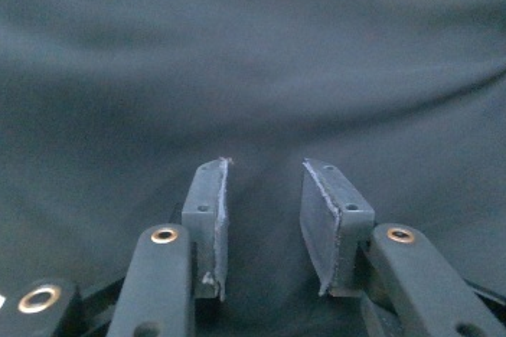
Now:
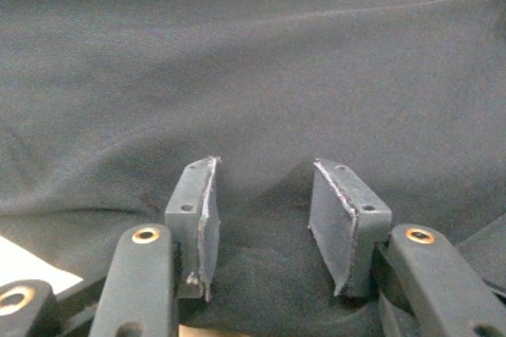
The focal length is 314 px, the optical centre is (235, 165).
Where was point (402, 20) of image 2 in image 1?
out of view
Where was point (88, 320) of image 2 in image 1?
on the gripper
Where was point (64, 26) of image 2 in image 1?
out of view
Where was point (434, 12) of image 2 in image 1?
out of view
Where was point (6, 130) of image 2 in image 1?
out of view
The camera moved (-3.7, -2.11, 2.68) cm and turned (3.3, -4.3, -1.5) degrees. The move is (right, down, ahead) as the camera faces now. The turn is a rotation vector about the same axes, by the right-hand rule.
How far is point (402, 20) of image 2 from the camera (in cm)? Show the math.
Same point in image 1: out of view, so can't triangulate
Estimated depth ≈ 17.4 cm
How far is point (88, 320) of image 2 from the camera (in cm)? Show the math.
Same point in image 1: it moves with the camera, so can't triangulate
Estimated depth ≈ 6.0 cm
